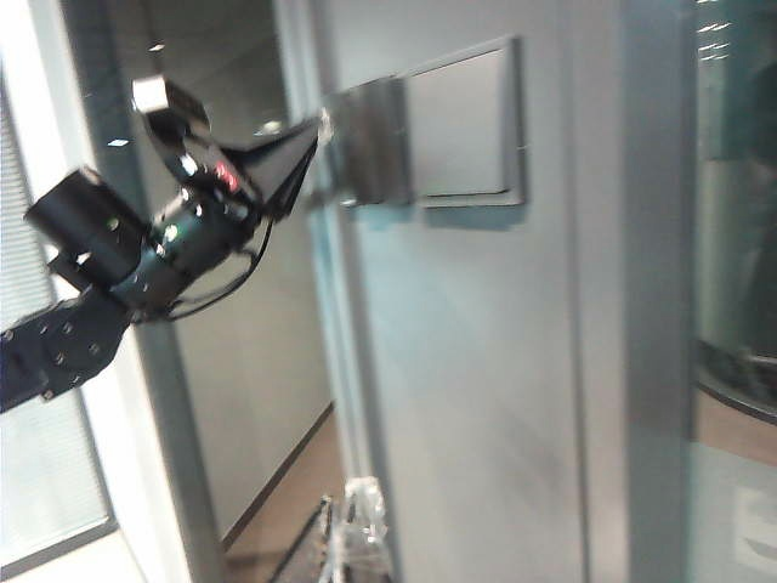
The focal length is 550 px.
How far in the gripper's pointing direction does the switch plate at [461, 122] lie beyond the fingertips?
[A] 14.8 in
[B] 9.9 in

B

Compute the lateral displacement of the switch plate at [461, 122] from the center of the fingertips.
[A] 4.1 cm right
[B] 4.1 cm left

A

